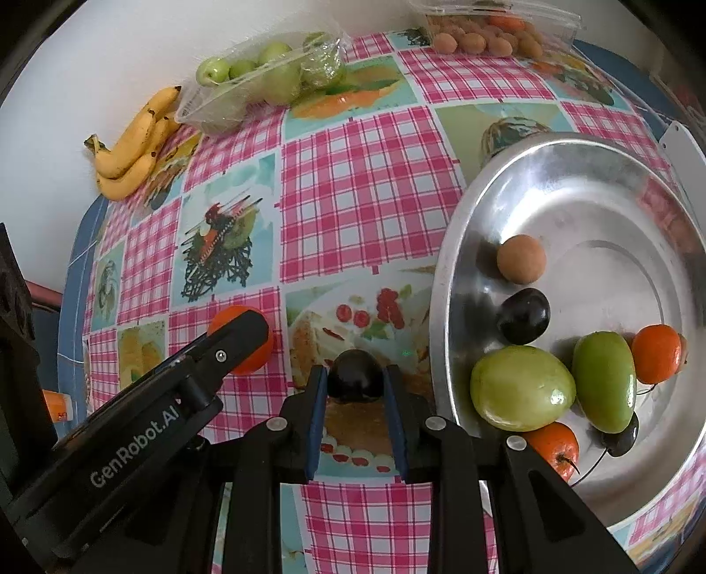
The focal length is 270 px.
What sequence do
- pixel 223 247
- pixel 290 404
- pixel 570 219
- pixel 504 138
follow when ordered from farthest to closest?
pixel 223 247
pixel 504 138
pixel 570 219
pixel 290 404

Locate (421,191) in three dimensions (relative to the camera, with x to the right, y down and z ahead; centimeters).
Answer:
(4.3, -6.9, 15.4)

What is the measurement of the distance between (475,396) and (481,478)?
43mm

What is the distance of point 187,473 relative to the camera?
53mm

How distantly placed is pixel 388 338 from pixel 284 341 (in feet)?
0.208

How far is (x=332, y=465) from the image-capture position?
5.42 inches

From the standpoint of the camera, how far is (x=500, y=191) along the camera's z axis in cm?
11.4

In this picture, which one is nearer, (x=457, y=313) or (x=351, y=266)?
(x=457, y=313)

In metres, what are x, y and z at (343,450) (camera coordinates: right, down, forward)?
(-0.005, 0.083, 0.138)

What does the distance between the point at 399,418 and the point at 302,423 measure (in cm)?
3.2

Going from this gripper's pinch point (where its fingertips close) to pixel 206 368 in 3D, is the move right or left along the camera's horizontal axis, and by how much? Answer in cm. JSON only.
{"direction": "left", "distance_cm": 5.2}

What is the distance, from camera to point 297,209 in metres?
0.178

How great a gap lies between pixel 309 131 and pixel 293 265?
119 millimetres

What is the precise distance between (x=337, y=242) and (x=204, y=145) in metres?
0.238

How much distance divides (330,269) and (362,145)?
97 millimetres

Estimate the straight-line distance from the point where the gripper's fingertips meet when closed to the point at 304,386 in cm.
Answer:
4.0

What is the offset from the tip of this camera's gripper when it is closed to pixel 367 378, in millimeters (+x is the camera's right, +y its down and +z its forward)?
(6, -3, -12)

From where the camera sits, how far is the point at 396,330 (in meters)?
0.143

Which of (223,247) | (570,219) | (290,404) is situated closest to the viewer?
(290,404)

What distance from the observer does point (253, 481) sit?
5.3 cm

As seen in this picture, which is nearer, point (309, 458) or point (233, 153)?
point (309, 458)

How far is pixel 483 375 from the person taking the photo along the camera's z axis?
0.327 ft

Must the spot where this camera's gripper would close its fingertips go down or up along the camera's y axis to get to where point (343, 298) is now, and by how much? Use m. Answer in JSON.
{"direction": "up", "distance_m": 0.039}

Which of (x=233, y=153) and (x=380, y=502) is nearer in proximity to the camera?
(x=380, y=502)

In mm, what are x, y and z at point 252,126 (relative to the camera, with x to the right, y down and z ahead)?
(-101, -180, 219)

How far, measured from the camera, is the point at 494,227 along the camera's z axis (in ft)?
0.402

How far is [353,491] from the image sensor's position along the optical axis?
0.428 ft
